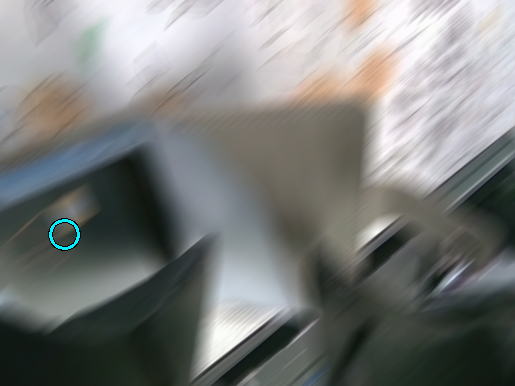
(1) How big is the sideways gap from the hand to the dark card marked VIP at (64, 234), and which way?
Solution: 6.5 cm to the left.
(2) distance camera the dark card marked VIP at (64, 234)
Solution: 12.7 cm.
